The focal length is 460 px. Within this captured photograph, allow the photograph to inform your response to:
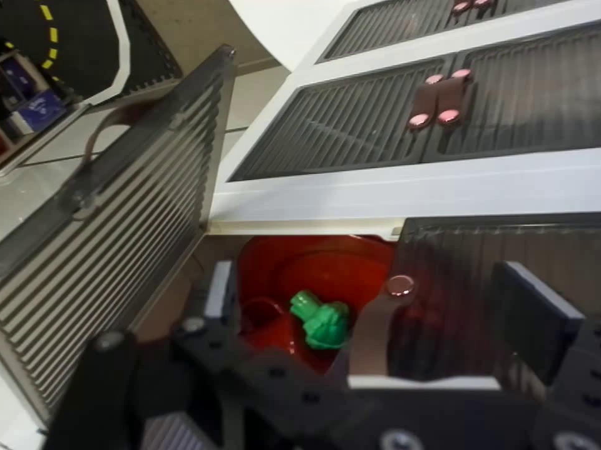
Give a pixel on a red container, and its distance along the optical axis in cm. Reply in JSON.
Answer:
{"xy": [305, 262], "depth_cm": 43.0}

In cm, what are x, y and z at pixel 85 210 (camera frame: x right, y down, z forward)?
(-9.6, -0.6, 19.9)

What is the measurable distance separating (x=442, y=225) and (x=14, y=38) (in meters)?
2.427

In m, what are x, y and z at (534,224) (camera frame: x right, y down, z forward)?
(0.132, -0.001, 0.268)

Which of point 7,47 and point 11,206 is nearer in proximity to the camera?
point 11,206

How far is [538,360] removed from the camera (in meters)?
0.137

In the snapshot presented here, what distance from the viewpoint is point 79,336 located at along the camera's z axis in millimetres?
267

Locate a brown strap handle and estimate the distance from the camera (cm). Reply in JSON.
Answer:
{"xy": [371, 337], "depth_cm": 23.7}

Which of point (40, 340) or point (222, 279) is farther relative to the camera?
point (40, 340)

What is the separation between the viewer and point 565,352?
127 mm

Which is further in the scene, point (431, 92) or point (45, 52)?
point (45, 52)

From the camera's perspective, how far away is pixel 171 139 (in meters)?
0.255

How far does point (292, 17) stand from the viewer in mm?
859

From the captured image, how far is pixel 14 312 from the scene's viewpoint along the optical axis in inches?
7.18

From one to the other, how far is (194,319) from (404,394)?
54 millimetres

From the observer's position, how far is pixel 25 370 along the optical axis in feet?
0.697

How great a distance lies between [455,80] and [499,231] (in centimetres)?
19.6

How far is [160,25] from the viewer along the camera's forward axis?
6.077 ft

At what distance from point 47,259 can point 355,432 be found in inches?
6.45
